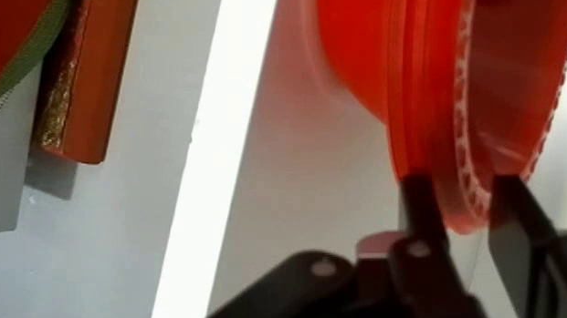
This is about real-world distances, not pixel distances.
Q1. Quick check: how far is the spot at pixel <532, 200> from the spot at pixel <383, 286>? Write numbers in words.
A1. Two inches

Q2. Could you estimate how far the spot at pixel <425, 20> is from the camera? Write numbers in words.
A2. Six inches

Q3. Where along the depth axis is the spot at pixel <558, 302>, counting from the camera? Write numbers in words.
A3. Five inches

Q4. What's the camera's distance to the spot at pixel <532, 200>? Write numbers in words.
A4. Six inches

